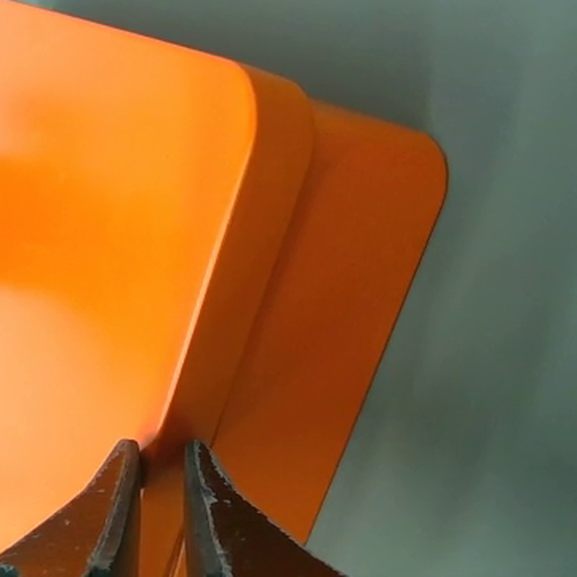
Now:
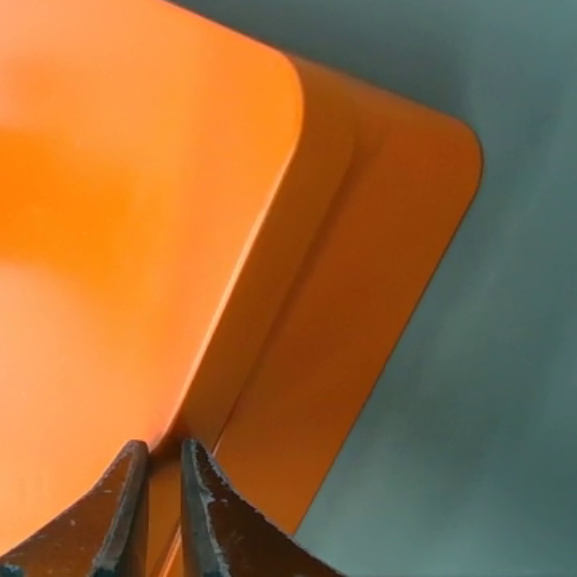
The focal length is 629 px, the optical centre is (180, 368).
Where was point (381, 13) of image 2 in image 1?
[350, 36]
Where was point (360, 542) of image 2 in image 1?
[371, 556]
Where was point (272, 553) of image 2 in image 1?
on the gripper
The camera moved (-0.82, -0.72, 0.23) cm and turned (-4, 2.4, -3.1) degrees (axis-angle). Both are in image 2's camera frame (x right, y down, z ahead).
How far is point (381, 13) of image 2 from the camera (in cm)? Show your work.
Match in image 1: (350, 36)
Lens distortion: small
With the camera's turn undone = (350, 36) rotated by (4, -2.4, 3.1) degrees = (348, -9)
Parallax in x = 348 - 381 = -33 px
Pixels from centre = 348 - 180 = 168 px
Depth = (focal length * move right - pixels from centre * move ahead) / parallax = (629 * (-0.82) - 168 * 0.23) / (-33) = (-515.78 - 38.64) / (-33) = -554.42 / (-33) = 16.8 cm
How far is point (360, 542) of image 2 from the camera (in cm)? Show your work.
Match in image 1: (371, 556)
Lens distortion: small
With the camera's turn undone = (371, 556) rotated by (4, -2.4, 3.1) degrees = (330, 516)
Parallax in x = 330 - 360 = -30 px
Pixels from centre = 330 - 180 = 150 px
Depth = (focal length * move right - pixels from centre * move ahead) / parallax = (629 * (-0.82) - 150 * 0.23) / (-30) = (-515.78 - 34.5) / (-30) = -550.28 / (-30) = 18.3 cm
